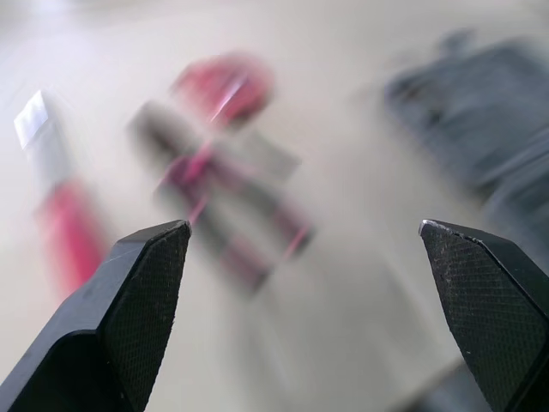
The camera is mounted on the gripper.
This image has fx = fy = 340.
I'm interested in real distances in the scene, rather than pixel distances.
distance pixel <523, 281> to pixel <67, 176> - 251 mm
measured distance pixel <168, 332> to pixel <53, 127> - 233 mm
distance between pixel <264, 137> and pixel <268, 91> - 57 mm
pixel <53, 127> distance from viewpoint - 249 mm
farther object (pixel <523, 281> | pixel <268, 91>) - pixel <268, 91>
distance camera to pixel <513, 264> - 68 mm
